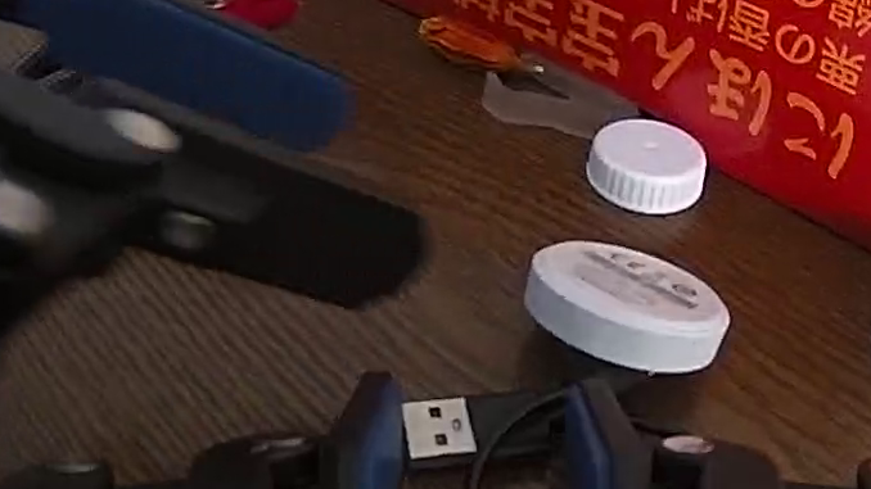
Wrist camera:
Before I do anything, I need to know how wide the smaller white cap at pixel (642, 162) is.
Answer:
approximately 1.2 inches
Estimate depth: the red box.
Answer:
approximately 8.2 inches
